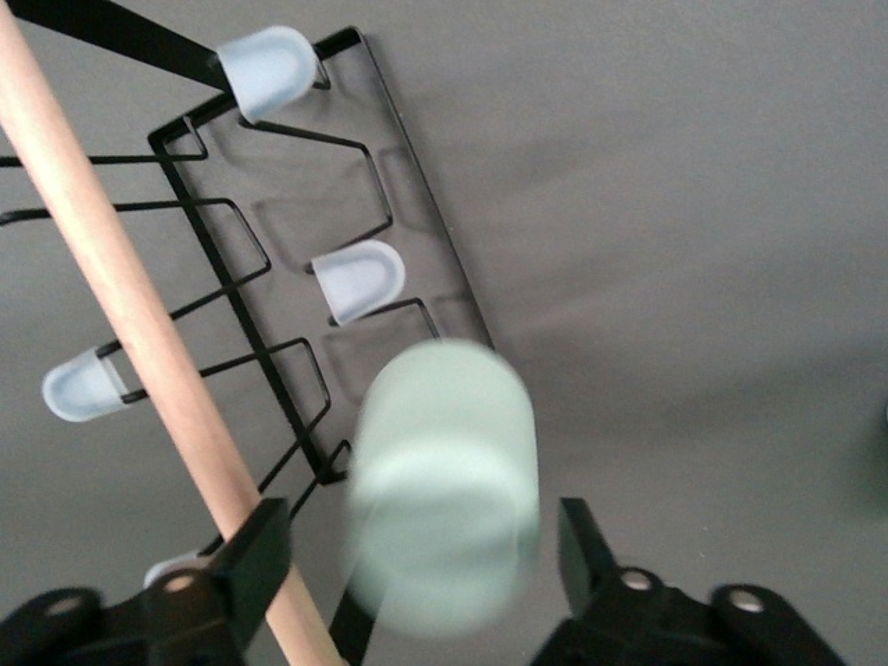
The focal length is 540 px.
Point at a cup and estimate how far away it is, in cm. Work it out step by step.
Location: (444, 486)
Edges: (348, 485), (539, 492)
Size in pixels = √((539 − 348)² + (492 − 485)²) = 191 px
Real size ≈ 5.8 cm
Depth = focal length × real size / size in pixels = 540 × 5.8 / 191 = 16.4 cm
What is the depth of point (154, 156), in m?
0.297
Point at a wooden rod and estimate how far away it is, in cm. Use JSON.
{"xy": [126, 292], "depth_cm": 13.6}
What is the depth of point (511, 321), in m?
0.311
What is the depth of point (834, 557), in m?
0.336
